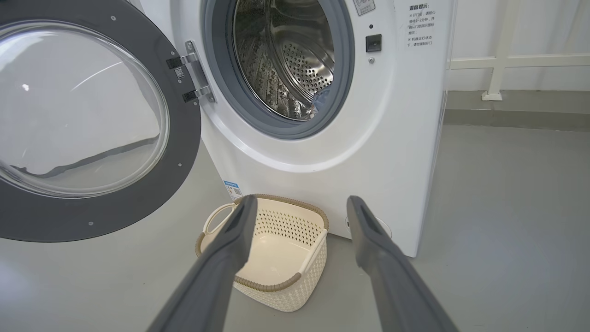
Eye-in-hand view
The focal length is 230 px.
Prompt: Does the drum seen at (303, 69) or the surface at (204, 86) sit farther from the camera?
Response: The drum seen at (303, 69)

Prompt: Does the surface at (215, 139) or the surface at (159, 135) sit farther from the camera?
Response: The surface at (215, 139)

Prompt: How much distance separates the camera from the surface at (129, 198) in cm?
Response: 45.1 centimeters

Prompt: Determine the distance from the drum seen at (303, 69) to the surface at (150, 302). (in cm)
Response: 75.3 centimeters

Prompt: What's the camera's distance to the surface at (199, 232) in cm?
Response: 71.8 centimeters

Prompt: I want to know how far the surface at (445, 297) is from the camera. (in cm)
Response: 41.6 centimeters

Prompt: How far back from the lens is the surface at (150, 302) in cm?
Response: 54.3 centimeters

